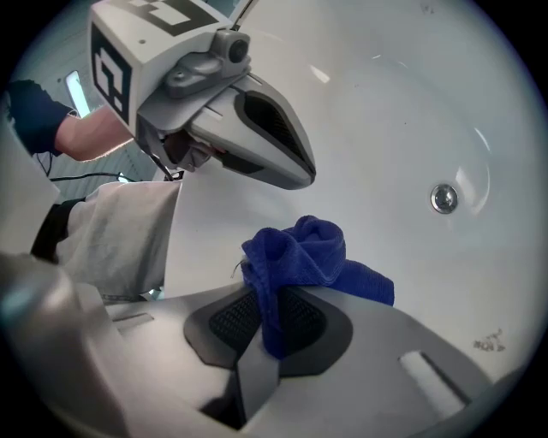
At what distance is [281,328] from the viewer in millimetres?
82

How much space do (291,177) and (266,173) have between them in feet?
0.063

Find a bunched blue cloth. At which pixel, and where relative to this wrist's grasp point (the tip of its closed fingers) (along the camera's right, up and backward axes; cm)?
(294, 252), offset (2.4, 2.5, 0.6)

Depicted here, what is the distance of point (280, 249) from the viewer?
0.355ft

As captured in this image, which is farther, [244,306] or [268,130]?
[268,130]

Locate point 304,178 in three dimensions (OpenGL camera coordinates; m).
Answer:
(0.025, 0.032, -0.101)

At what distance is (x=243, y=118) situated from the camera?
74mm

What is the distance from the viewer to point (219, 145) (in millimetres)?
72

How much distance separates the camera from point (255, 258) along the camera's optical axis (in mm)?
101

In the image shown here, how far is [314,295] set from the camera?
0.074m

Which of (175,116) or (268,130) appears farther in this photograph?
(268,130)

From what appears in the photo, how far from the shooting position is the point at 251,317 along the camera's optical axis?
0.262 feet

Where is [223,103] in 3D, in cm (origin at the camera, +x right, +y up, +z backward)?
(-3.3, 7.7, -6.7)

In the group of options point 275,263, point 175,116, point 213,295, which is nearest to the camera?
point 175,116

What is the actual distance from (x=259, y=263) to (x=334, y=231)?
76mm

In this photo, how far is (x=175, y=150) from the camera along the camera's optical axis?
0.088 meters

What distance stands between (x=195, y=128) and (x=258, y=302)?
12.7cm

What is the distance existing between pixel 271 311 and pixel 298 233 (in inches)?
2.88
